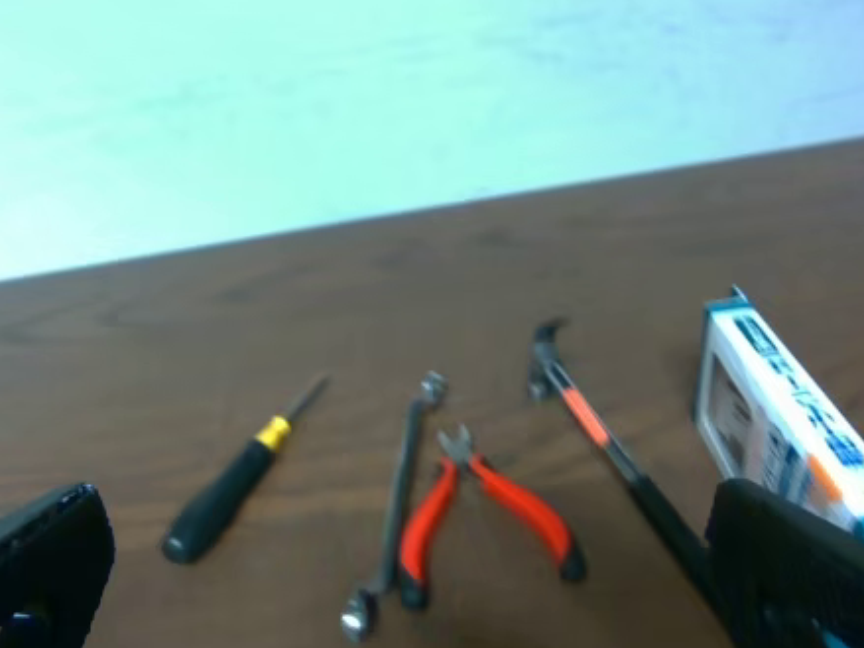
What distance along the pointing axis separates the jaws from the pliers? [m] Leave out the unit.
0.164
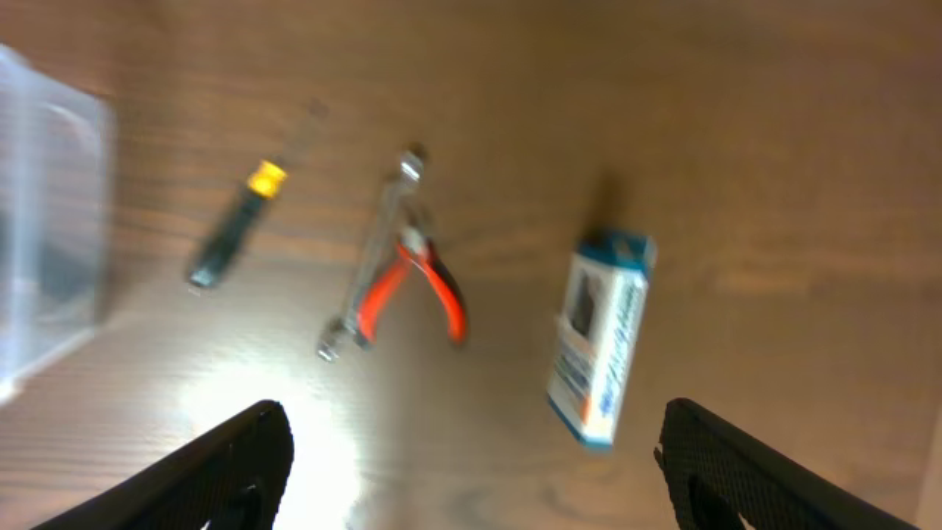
What distance along the pointing axis separates the jaws from the wrench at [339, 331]? [m] Leave out the unit.
0.234
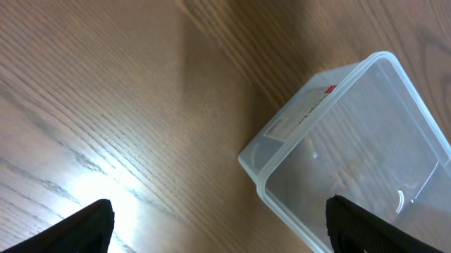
What distance along the pointing axis separates the jaws from the box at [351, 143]? [m] Leave out the unit.
0.224
